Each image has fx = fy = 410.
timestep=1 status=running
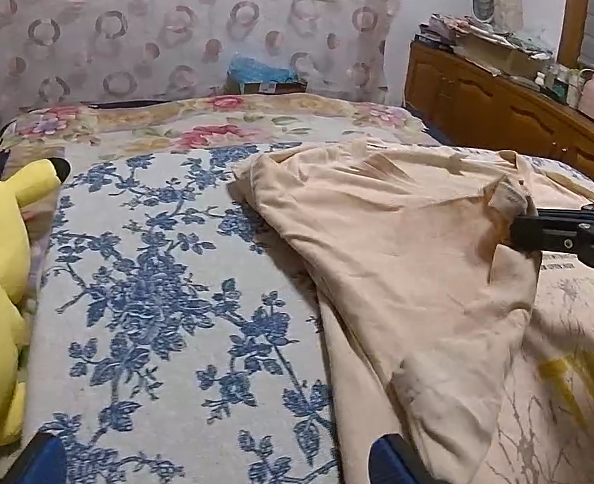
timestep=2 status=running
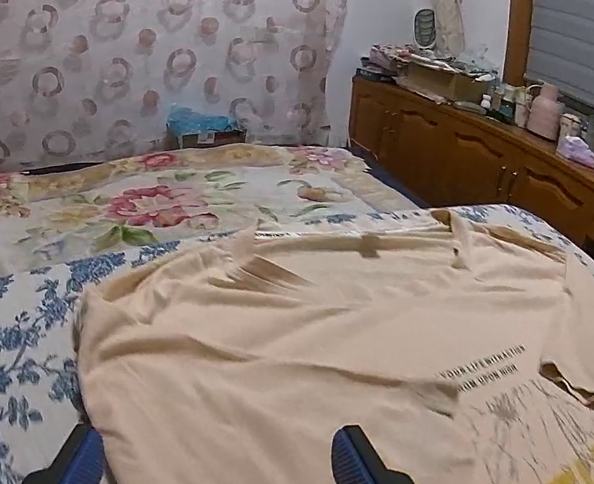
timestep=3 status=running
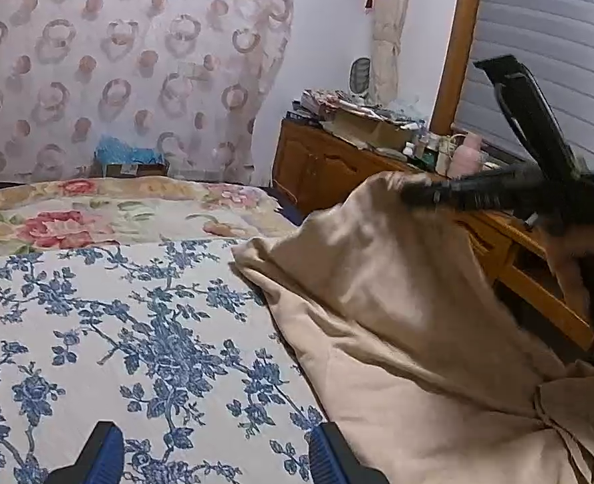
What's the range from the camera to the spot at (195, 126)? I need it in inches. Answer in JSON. {"answer_in": 81.0}
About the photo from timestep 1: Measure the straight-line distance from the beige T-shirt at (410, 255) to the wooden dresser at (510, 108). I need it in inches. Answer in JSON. {"answer_in": 66.9}
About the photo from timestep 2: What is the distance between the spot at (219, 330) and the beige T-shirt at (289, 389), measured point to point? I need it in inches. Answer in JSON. {"answer_in": 2.2}
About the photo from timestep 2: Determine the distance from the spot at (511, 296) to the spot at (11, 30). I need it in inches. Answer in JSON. {"answer_in": 79.2}
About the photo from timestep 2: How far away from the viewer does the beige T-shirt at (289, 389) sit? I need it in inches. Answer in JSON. {"answer_in": 7.9}
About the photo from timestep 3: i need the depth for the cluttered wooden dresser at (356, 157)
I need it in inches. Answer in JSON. {"answer_in": 73.9}
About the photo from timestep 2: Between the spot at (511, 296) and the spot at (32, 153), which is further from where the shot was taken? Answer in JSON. {"answer": "spot at (32, 153)"}
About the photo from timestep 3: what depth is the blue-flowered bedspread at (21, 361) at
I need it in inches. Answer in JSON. {"answer_in": 7.9}
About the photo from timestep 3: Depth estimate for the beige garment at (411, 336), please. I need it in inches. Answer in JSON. {"answer_in": 12.1}
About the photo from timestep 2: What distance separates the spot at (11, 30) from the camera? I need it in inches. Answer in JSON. {"answer_in": 52.8}
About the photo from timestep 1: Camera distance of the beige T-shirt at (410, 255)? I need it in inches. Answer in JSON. {"answer_in": 9.9}
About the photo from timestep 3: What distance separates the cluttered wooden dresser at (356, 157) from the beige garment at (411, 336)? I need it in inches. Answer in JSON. {"answer_in": 64.9}
